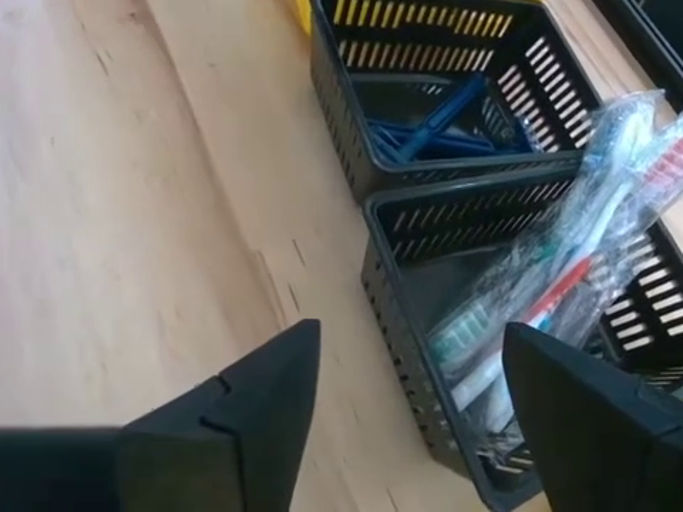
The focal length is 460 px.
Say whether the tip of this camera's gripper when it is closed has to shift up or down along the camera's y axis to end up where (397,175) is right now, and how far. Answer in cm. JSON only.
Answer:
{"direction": "up", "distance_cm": 5.1}

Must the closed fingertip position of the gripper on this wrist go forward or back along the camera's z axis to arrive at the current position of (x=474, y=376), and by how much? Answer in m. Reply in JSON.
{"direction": "forward", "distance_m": 0.071}

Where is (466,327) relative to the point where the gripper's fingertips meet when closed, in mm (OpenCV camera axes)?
(34, 11, 86)

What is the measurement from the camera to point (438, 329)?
0.198 metres

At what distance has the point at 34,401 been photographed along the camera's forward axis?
160 mm

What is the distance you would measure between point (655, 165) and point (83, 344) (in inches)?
9.08

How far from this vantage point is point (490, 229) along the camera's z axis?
0.226m

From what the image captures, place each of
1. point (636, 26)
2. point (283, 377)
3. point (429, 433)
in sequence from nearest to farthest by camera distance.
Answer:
point (283, 377) < point (429, 433) < point (636, 26)

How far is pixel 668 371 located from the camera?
0.198 m

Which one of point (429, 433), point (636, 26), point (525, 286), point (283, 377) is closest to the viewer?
point (283, 377)

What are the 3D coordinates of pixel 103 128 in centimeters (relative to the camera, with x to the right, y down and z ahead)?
(-10.3, -5.5, 21.0)

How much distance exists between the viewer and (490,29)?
0.271 m

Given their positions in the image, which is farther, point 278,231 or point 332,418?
point 278,231

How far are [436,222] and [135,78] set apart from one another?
15.6 centimetres

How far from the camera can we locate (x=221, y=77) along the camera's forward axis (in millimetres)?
241

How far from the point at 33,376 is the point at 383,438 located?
0.417 feet

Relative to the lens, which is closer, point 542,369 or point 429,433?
point 542,369

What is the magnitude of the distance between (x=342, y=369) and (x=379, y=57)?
176 mm

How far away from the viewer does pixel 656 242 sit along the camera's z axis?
0.215 meters

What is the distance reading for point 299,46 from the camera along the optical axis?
268mm

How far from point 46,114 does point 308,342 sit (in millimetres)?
179

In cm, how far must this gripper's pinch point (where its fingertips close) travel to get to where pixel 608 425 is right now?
4.9

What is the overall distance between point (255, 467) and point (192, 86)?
0.211m

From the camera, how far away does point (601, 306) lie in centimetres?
17.9

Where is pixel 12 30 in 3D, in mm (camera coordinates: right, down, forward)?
(-146, -101, 218)

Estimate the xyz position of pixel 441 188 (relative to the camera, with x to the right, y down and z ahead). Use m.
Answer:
(0.040, -0.026, 0.179)

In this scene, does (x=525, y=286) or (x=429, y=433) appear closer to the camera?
(x=429, y=433)
